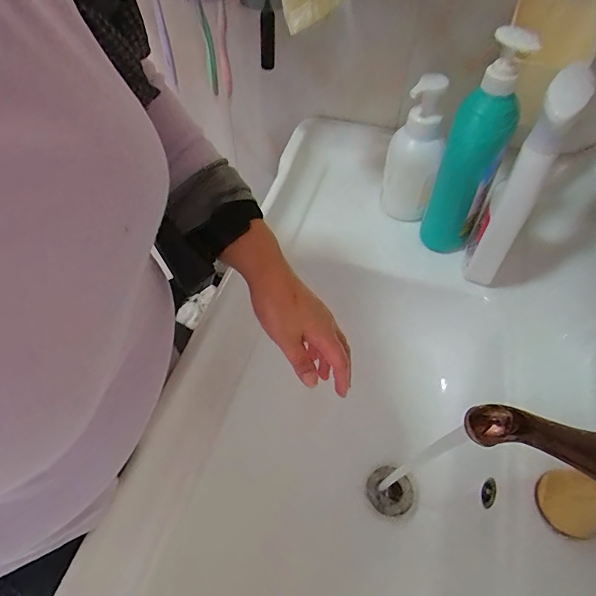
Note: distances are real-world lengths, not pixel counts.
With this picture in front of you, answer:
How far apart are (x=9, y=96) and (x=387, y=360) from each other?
0.54m

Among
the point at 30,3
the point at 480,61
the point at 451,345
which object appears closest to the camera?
the point at 30,3

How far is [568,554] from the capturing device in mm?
388

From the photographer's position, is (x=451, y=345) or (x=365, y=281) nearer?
(x=451, y=345)

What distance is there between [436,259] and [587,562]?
0.38 metres

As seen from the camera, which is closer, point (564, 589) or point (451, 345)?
point (564, 589)

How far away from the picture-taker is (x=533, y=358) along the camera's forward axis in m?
0.51

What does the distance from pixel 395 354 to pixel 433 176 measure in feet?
0.83

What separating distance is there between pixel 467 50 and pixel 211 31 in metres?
0.35

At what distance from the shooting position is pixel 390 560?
495 mm

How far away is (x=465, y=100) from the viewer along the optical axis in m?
0.53

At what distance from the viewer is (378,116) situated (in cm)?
70.2

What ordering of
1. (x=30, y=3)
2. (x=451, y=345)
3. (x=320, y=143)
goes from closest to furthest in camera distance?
(x=30, y=3), (x=451, y=345), (x=320, y=143)

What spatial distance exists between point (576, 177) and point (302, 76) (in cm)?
44.3

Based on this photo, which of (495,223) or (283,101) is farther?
(283,101)

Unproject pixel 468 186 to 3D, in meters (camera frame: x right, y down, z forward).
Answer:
(0.226, -0.148, 0.569)

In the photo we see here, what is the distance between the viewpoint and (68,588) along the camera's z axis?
1.188 feet

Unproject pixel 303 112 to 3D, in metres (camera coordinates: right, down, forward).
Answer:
(0.009, -0.322, 0.742)

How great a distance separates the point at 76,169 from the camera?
7.42 inches

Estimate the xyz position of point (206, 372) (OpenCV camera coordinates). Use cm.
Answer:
(-10.5, 8.5, 49.0)

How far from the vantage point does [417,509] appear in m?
0.53

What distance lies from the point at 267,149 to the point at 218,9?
0.777 ft

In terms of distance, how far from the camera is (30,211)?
0.17 metres
